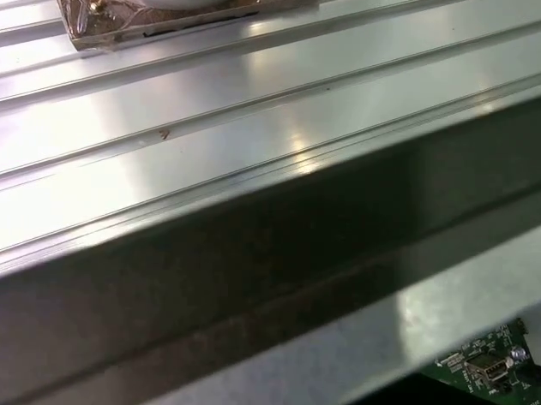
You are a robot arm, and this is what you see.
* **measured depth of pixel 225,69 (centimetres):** 21.8
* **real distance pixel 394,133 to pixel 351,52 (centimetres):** 6.4
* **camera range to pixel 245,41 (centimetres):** 22.2
